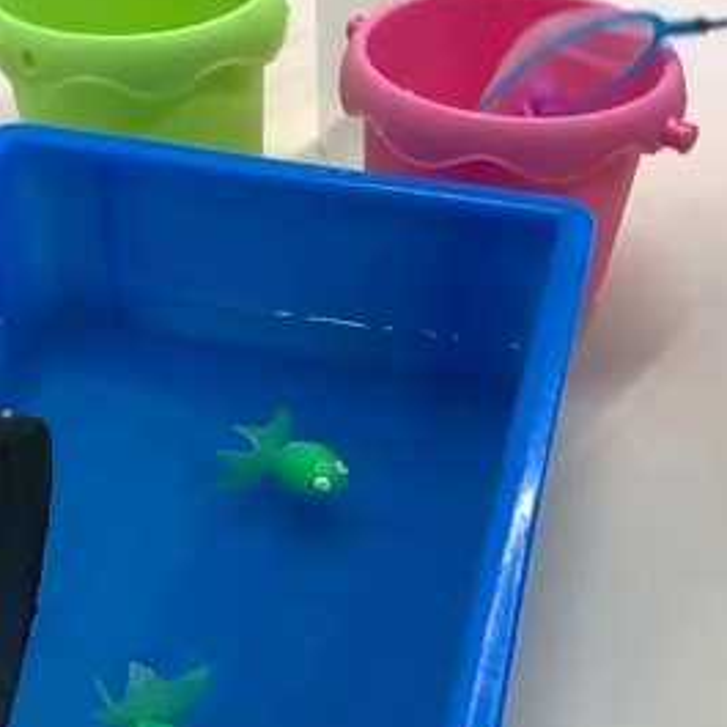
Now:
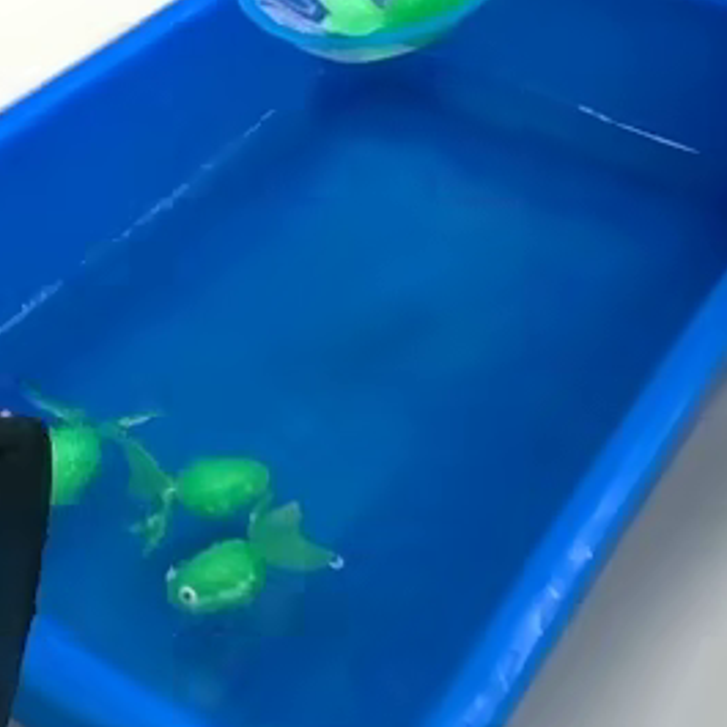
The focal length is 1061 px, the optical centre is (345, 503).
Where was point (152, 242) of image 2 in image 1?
out of view
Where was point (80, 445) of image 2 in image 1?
out of view
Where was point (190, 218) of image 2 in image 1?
out of view
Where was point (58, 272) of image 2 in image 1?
out of view
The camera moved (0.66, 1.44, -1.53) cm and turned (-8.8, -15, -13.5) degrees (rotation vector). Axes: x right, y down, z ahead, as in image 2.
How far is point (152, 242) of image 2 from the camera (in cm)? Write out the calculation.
Match in image 1: out of view, so can't triangulate
Depth by eye ≈ 31.2 cm
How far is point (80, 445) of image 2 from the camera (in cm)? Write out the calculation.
Match in image 1: out of view, so can't triangulate
Depth by eye ≈ 25.2 cm
